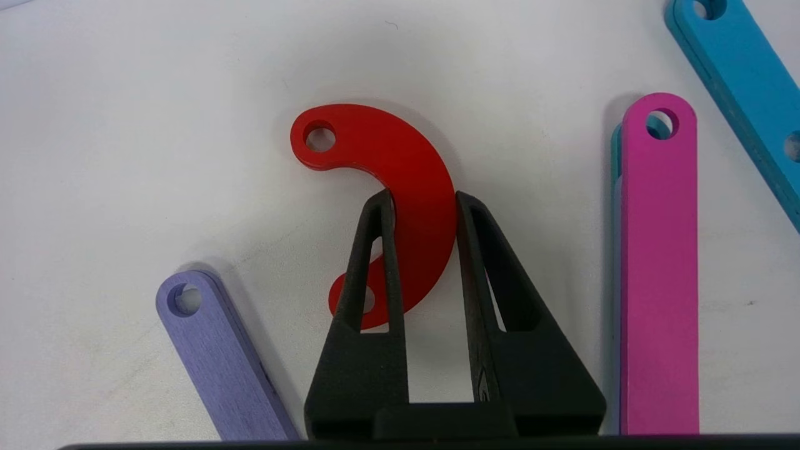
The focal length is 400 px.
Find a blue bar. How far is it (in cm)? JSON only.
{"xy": [737, 80], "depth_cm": 12.0}
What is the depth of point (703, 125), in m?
0.127
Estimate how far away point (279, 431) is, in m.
0.118
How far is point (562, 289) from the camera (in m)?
0.125
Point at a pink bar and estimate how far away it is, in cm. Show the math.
Pixel: (660, 268)
Edge pixels: (621, 263), (697, 263)
Size in pixels = 697 - 621 = 76 px
Physical size ~ 2.1 cm
Depth = focal length * physical size / size in pixels = 400 * 2.1 / 76 = 11.1 cm
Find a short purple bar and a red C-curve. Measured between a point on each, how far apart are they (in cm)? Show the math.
Short purple bar: at (218, 369), depth ~ 11.9 cm
Red C-curve: at (400, 150), depth ~ 11.7 cm
Difference in the image plane ~ 8.4 cm
Depth difference = 11.9 - 11.7 = 0.2 cm
Distance = sqrt(difference in the image plane**2 + depth difference**2) = sqrt(8.4**2 + 0.2**2) = 8.4 cm
